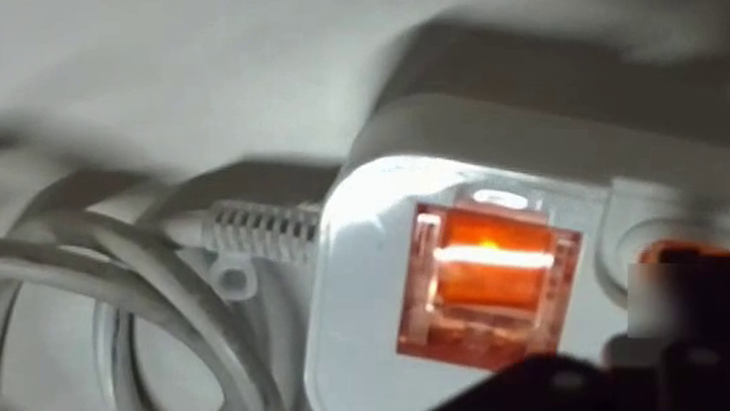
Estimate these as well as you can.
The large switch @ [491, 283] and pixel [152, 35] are 94 millimeters apart.
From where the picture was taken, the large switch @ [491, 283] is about 189 millimeters away.
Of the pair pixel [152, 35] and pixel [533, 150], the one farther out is pixel [152, 35].
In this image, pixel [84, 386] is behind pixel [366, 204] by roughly 83 millimeters.
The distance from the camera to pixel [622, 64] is 205 millimeters.
